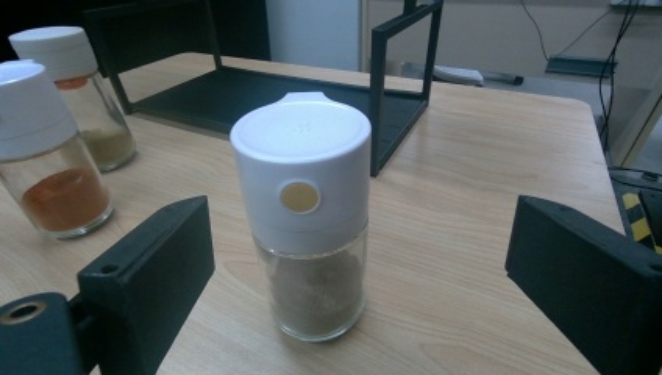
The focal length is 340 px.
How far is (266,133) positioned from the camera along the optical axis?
0.154 metres

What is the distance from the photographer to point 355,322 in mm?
225

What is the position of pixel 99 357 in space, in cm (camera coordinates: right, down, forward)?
(-4.3, 3.1, 6.2)

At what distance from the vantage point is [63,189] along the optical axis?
0.285 m

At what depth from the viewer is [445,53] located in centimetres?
159.7

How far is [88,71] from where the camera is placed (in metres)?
0.345

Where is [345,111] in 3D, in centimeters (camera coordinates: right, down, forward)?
(0.8, -3.8, 17.0)

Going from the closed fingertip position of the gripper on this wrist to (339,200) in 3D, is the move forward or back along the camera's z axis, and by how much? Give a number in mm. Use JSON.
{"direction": "forward", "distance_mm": 39}

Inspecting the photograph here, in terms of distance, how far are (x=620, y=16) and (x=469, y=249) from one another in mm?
1474

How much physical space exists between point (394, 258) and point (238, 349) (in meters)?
0.138

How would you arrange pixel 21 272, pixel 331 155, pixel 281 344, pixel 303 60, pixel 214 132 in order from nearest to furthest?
pixel 331 155, pixel 281 344, pixel 21 272, pixel 214 132, pixel 303 60

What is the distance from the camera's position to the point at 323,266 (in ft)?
0.577

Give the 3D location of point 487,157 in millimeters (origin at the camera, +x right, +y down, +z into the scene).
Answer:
(192, -37, 415)

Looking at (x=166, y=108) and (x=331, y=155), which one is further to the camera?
(x=166, y=108)

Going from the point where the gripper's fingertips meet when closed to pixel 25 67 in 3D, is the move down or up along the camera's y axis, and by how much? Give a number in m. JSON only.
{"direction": "up", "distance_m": 0.098}

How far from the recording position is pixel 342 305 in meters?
0.205

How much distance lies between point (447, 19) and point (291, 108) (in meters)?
1.609

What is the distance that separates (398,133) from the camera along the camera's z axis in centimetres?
44.0

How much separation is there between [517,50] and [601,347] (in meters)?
1.668

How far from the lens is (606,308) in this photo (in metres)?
0.067

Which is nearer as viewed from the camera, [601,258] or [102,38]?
[601,258]

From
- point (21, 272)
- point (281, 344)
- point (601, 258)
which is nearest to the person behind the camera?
point (601, 258)

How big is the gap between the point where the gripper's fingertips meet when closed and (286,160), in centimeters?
4.1

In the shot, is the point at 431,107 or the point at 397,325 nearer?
the point at 397,325

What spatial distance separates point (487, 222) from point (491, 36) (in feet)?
4.713

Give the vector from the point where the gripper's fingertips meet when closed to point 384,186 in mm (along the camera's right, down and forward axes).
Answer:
(50, -7, 257)

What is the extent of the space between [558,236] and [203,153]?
420 millimetres
